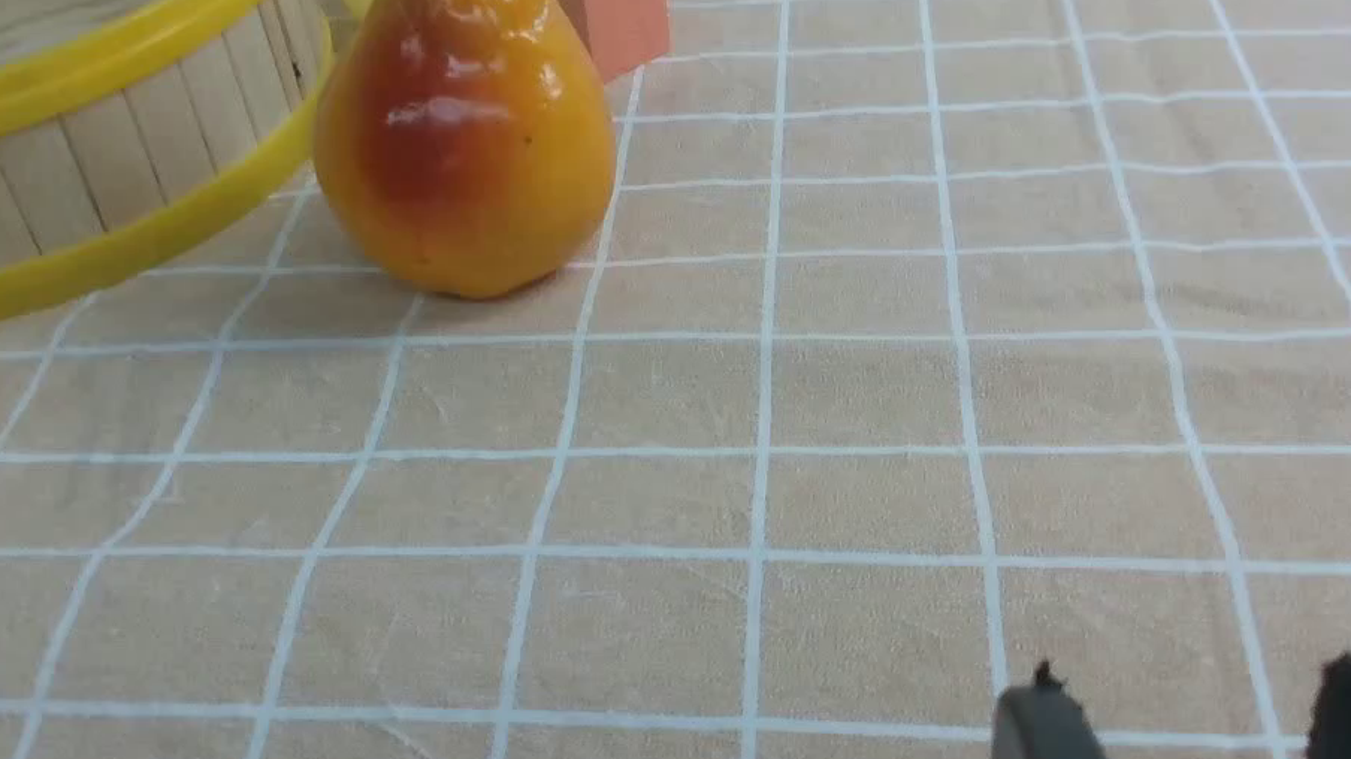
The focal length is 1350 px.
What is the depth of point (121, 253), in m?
0.391
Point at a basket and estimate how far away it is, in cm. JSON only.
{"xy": [0, 78], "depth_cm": 34.8}
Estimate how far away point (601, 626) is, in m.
0.280
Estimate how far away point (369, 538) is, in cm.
30.6
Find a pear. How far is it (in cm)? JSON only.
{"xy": [465, 126], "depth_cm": 32.6}
